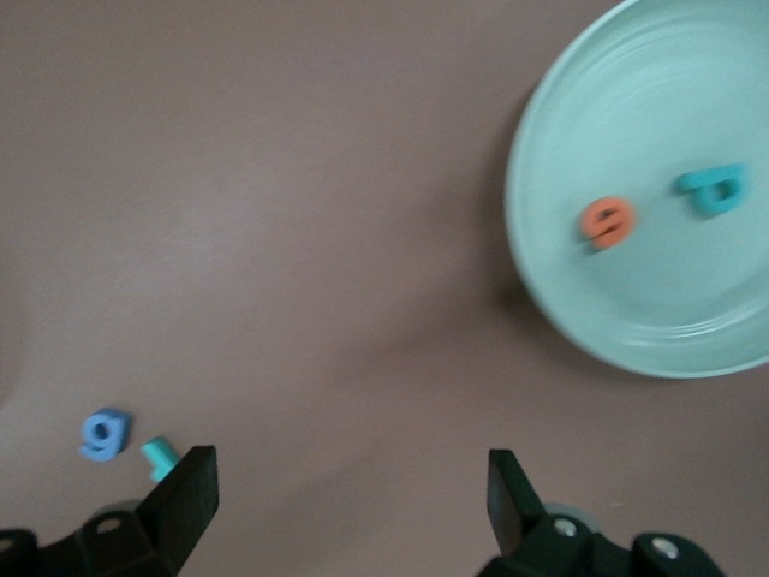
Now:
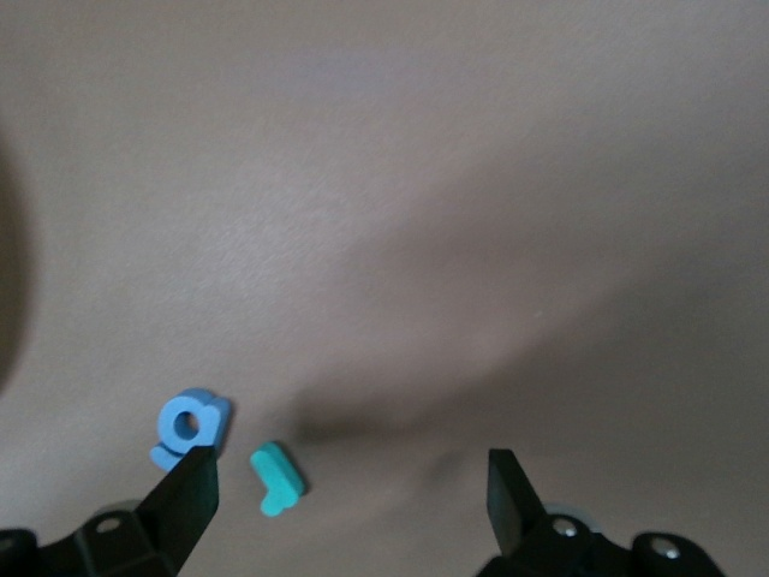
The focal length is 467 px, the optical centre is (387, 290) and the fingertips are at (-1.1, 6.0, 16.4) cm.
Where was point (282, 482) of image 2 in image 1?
[164, 461]
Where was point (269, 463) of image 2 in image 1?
[156, 449]
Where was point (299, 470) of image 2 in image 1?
[176, 452]
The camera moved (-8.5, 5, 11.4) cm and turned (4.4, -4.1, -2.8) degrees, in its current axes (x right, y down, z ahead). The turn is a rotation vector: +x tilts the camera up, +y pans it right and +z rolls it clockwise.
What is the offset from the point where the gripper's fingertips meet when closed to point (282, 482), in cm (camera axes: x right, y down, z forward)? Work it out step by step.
In image 1: (164, 461)
Lens distortion: small
Without the rotation = (164, 461) rotated by (-4.4, 4.1, 2.8) degrees = (189, 486)
Shift in x = 189 − 282 = -93 px
Pixels from centre = 189 − 387 = -198 px
Depth = (focal length × move right − pixels from centre × move ahead) / shift = (467 × (-8.5) − (-198) × 11.4) / (-93) = (-3969.5 − (-2257.2)) / (-93) = -1712.3 / (-93) = 18.4 cm
Right of the camera = (x − centre x) × depth / focal length = (282 − 387) × 18.4 / 467 = -4.1 cm
Down from the camera = (y − centre y) × depth / focal length = (482 − 290) × 18.4 / 467 = 7.6 cm
From the fingertips = (right, down, depth) − fingertips = (-4.1, 7.6, 18.4) − (-1.1, 6.0, 16.4) = (-3.0, 1.6, 2.0) cm
Is that point where the fingertips would close? no
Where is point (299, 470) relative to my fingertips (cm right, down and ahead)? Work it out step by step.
In image 1: (176, 452)
Lens distortion: small
Without the rotation = (176, 452) rotated by (-4.4, 4.1, 2.8) degrees = (201, 478)
Shift in x = 201 − 299 = -98 px
Pixels from centre = 201 − 387 = -186 px
Depth = (focal length × move right − pixels from centre × move ahead) / shift = (467 × (-8.5) − (-186) × 11.4) / (-98) = (-3969.5 − (-2120.4)) / (-98) = -1849.1 / (-98) = 18.9 cm
Right of the camera = (x − centre x) × depth / focal length = (299 − 387) × 18.9 / 467 = -3.6 cm
Down from the camera = (y − centre y) × depth / focal length = (470 − 290) × 18.9 / 467 = 7.3 cm
From the fingertips = (right, down, depth) − fingertips = (-3.6, 7.3, 18.9) − (-1.1, 6.0, 16.4) = (-2.5, 1.3, 2.5) cm
Is that point where the fingertips would close? no
